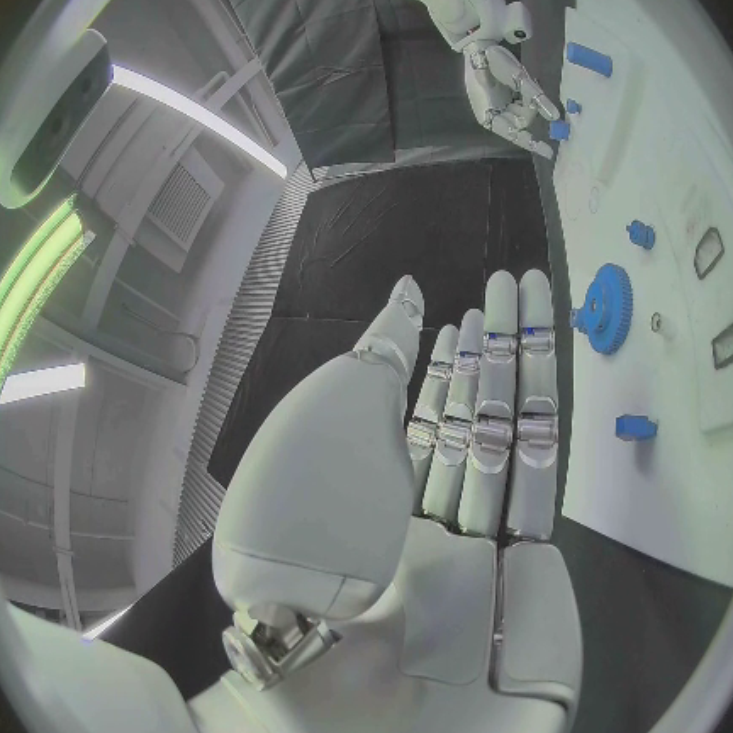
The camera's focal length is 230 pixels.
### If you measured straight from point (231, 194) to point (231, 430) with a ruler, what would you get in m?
~1.95 metres

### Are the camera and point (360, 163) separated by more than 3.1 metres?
no

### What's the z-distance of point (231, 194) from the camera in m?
~1.88 metres

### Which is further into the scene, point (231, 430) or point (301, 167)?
point (301, 167)

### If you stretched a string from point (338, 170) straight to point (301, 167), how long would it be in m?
~0.62 metres

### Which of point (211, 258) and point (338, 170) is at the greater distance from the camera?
point (211, 258)

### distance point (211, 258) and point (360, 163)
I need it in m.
~1.42 metres

